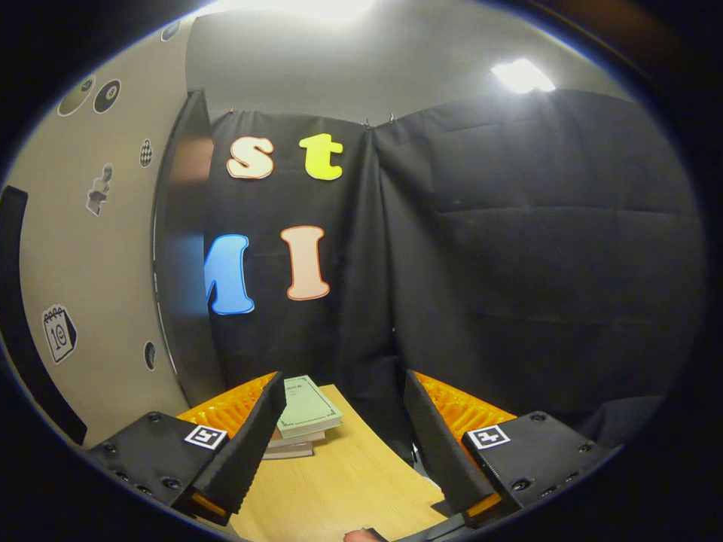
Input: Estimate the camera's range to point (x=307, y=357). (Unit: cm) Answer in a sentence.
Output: From the lens, point (x=307, y=357) is about 85.5 cm away.
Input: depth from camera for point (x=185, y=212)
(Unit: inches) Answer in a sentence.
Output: Point (x=185, y=212) sits 13.9 in from the camera.
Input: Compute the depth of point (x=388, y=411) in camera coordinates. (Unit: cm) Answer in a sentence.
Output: Point (x=388, y=411) appears at a camera distance of 90.3 cm.
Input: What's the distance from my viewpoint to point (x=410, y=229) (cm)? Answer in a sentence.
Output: The depth of point (x=410, y=229) is 83.7 cm.
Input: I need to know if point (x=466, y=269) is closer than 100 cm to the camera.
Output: Yes
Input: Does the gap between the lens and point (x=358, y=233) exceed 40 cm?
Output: Yes
